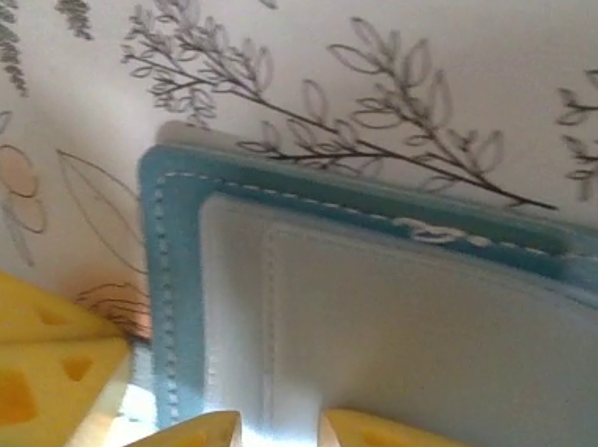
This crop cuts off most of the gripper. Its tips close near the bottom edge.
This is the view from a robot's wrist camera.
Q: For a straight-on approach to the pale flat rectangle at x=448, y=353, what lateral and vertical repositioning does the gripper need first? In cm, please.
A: Right 2.0 cm, up 2.1 cm.
